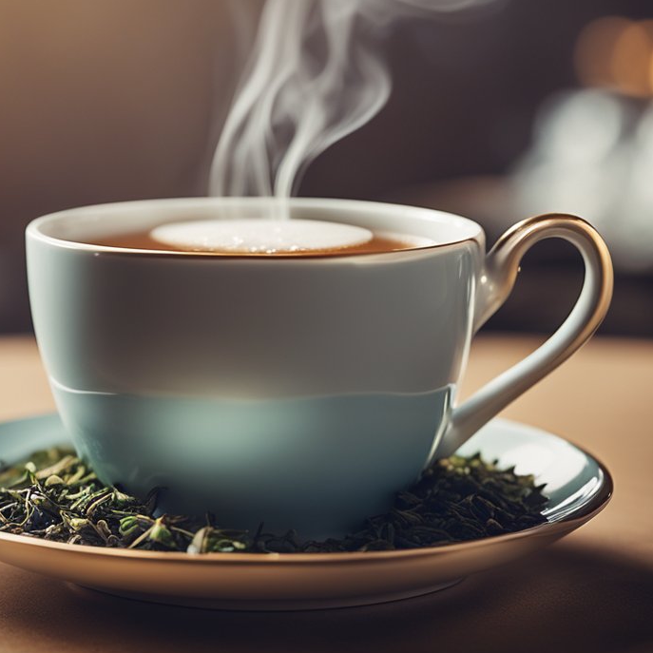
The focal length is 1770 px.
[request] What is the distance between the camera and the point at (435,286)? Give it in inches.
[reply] 14.2
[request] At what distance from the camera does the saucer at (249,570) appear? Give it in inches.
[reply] 12.5
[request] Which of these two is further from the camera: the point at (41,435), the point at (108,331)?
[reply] point at (41,435)
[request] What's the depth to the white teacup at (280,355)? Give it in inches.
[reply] 13.7
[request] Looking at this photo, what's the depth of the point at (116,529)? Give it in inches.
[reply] 13.9
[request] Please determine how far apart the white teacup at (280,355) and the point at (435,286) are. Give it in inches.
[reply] 1.5
